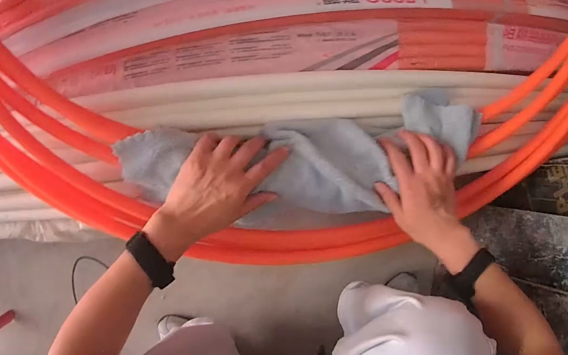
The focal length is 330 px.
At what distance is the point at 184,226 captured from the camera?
0.341m

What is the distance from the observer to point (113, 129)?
0.348 m

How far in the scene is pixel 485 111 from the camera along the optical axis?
408mm

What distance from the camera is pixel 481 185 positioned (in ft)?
1.553

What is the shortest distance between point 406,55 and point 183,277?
0.549 m

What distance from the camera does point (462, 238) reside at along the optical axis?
360mm

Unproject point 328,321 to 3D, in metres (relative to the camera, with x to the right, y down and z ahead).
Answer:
(0.087, 0.280, 0.600)

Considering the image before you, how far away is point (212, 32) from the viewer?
388 mm

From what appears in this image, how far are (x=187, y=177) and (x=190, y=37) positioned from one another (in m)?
0.182

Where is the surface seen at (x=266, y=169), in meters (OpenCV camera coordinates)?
(-0.020, -0.009, 0.387)

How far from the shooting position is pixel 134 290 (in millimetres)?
295

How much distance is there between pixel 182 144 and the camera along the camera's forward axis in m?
0.362

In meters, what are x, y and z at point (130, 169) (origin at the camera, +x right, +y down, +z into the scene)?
(-0.180, -0.009, 0.360)

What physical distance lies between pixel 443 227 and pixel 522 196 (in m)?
0.290

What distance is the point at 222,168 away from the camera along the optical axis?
0.360m
